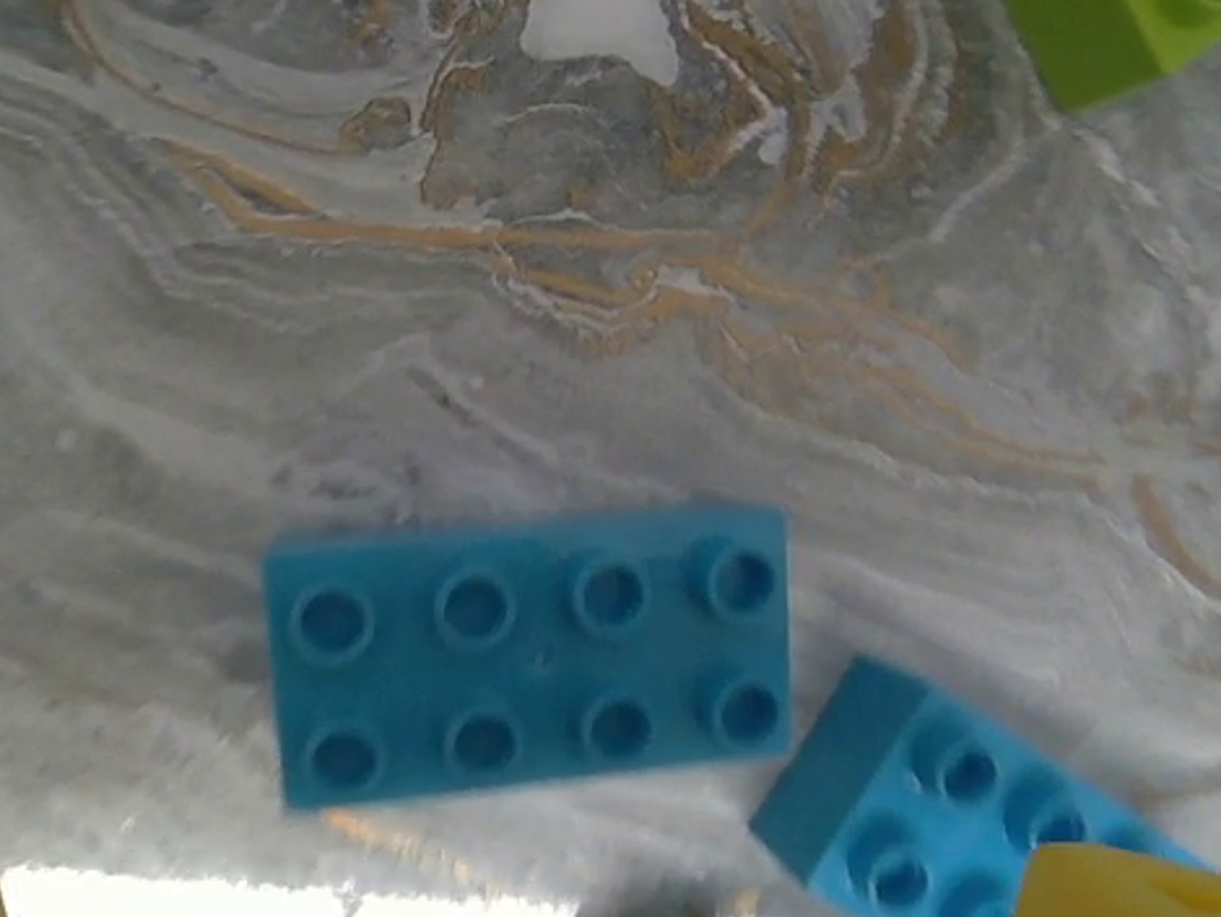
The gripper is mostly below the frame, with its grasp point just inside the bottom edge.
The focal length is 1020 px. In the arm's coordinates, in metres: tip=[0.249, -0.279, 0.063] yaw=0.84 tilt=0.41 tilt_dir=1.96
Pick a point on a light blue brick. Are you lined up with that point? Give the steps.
Light blue brick: at (531, 653)
Where the gripper would land: (461, 799)
Error right in the picture ~ 0.008 m
Error up in the picture ~ 0.017 m
Picture right, in the arm's axes = (cos(yaw), sin(yaw)) = (cos(0.84), sin(0.84)) = (0.667, 0.745)
Picture up, in the arm's axes = (-sin(yaw), cos(yaw)) = (-0.745, 0.667)
Move = error right * picture right + error up * picture up = 0.008 * (0.667, 0.745) + 0.017 * (-0.745, 0.667) = (-0.007, 0.017) m
Goal = tip + move = (0.249, -0.279) + (-0.007, 0.017) = (0.242, -0.262) m
Length of the move = sqrt((-0.007)**2 + 0.017**2) = 0.018 m
Lined up (within 0.02 m)? 0.018 < 0.02, so yes
